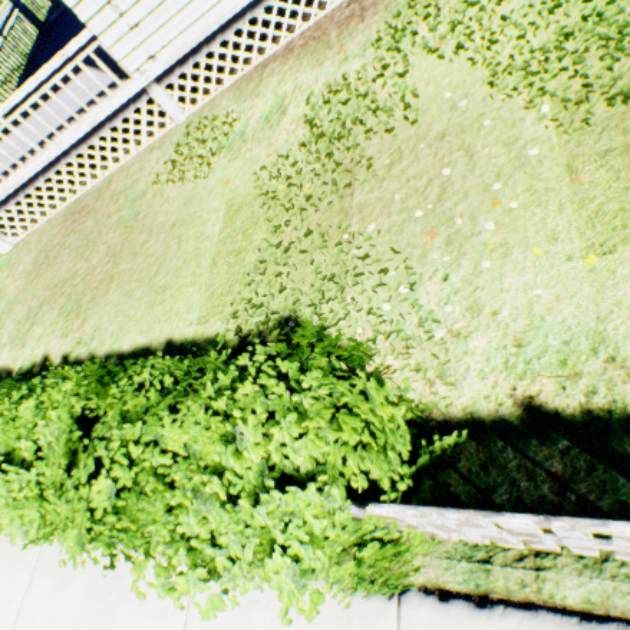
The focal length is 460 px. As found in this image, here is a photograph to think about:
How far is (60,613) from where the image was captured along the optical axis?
4379 millimetres

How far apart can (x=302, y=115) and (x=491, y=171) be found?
10.3 feet

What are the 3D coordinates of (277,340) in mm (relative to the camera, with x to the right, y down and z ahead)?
(-401, 257, 4738)

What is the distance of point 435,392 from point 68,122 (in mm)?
8936

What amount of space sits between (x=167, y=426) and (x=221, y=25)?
7.15 metres

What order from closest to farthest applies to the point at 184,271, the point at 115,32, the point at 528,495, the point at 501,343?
the point at 528,495, the point at 501,343, the point at 184,271, the point at 115,32

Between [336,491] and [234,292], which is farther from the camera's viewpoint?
[234,292]

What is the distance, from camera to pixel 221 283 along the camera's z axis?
562 centimetres

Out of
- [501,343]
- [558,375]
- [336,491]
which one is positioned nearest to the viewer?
[336,491]

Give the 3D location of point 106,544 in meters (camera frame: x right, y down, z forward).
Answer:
(-0.99, 1.08, 2.15)

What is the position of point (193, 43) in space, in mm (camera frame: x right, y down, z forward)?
(-2007, -4436, 7228)

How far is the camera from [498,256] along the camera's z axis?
158 inches

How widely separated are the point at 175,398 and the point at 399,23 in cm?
619

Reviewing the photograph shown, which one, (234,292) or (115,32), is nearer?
(234,292)

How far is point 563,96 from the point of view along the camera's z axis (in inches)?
175

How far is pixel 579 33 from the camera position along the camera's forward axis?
4.68 metres

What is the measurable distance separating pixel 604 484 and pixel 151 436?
2.75 metres

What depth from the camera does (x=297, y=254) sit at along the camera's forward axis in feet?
17.1

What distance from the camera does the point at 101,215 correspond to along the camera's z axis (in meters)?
8.20

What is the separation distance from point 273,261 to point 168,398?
2.84 meters

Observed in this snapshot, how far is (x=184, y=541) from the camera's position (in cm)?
227

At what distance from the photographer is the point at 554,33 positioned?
477 centimetres
